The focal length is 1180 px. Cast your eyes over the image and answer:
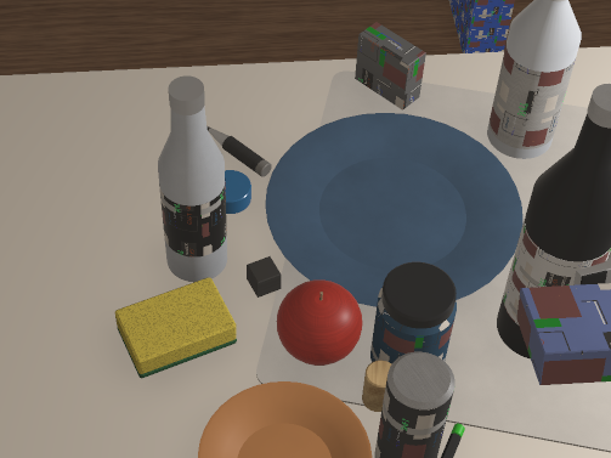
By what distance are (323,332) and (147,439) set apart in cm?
18.2

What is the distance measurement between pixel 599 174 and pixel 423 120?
361mm

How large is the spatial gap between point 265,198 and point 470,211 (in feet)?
0.687

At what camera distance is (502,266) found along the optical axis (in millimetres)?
1143

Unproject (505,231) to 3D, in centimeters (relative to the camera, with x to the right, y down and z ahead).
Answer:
(19.9, 0.2, 117.3)

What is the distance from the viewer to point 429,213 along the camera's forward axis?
119.8cm

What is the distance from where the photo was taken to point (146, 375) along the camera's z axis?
1.069m

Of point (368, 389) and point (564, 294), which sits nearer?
point (564, 294)

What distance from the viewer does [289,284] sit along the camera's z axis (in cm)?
114.0

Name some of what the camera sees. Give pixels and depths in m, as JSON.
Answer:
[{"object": "cylinder", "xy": [375, 384], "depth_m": 1.020}, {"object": "cube", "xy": [264, 276], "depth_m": 1.114}, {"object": "bottle", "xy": [192, 187], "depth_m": 1.034}]

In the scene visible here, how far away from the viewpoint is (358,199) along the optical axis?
3.956ft

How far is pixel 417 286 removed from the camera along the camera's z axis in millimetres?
1008

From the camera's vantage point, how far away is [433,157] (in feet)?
4.074

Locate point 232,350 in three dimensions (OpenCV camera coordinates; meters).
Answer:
(-0.068, 0.113, 1.093)

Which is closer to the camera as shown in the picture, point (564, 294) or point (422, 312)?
point (564, 294)

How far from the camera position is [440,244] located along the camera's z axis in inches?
46.15

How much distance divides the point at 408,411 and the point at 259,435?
0.172m
